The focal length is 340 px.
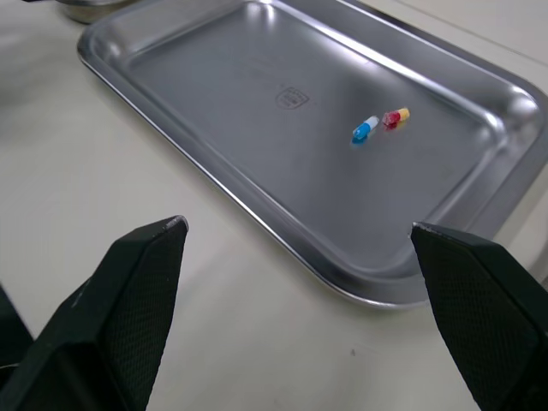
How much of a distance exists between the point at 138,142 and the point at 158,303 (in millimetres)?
171

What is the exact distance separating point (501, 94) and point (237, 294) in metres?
0.225

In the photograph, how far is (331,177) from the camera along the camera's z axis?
0.680 ft

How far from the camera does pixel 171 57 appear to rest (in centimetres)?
27.0

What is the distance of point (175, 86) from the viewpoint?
25.2cm

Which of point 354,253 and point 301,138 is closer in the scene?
point 354,253

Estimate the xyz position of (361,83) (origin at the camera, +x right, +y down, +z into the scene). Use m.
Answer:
(0.069, -0.096, 0.258)

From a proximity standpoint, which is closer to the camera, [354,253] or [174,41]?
[354,253]

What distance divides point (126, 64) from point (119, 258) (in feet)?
0.807

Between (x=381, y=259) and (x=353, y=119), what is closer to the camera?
(x=381, y=259)

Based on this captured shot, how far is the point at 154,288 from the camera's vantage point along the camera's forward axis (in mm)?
75

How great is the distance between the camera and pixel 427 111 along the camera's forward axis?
243 mm

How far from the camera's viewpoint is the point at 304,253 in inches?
6.21

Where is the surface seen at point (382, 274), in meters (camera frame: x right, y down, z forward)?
(0.055, 0.034, 0.169)

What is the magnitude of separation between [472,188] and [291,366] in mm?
150

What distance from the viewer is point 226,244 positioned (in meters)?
0.183

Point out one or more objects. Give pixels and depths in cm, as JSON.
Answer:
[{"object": "red-yellow capsule", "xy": [396, 116], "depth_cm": 22.8}, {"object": "blue-white capsule", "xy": [366, 130], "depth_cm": 22.1}]

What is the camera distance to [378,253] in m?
0.179
